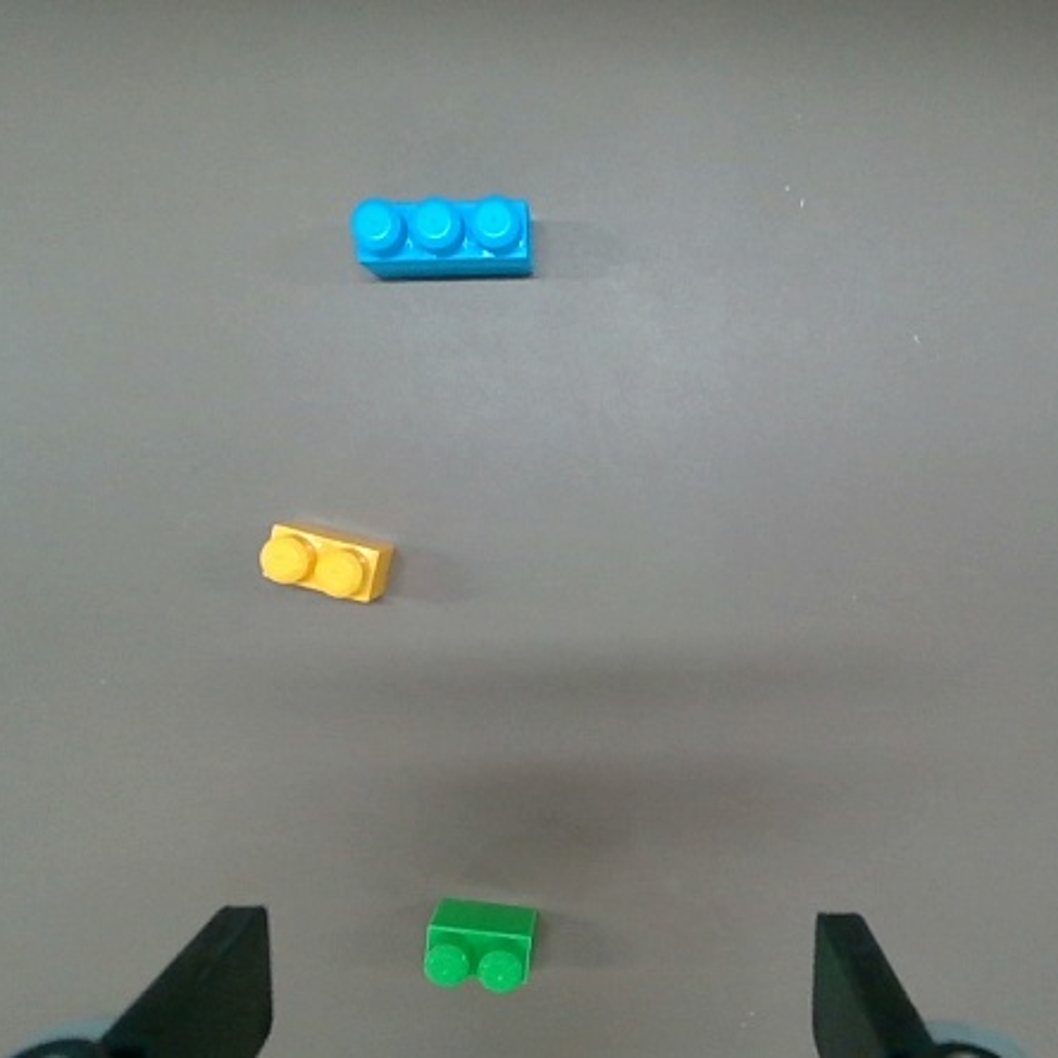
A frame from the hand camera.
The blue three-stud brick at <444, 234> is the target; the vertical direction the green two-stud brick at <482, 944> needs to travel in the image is up.
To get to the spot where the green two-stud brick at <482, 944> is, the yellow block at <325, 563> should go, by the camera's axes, 83 mm to the right, 226 mm down and 32 mm forward.
